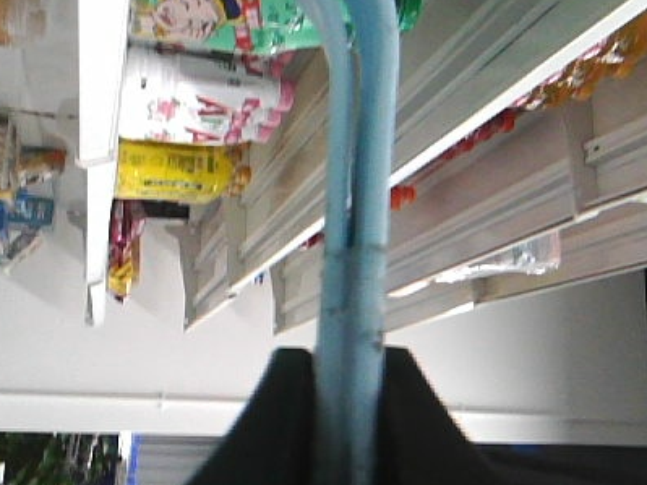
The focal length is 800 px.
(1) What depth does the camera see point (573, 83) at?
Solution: 0.82 m or so.
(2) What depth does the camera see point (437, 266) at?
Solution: 1.42 m or so.
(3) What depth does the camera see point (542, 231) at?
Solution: 1.09 m or so.
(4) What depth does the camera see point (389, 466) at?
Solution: 0.09 m or so.
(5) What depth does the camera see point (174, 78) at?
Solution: 0.78 m or so.
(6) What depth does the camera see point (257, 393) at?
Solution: 0.10 m or so.
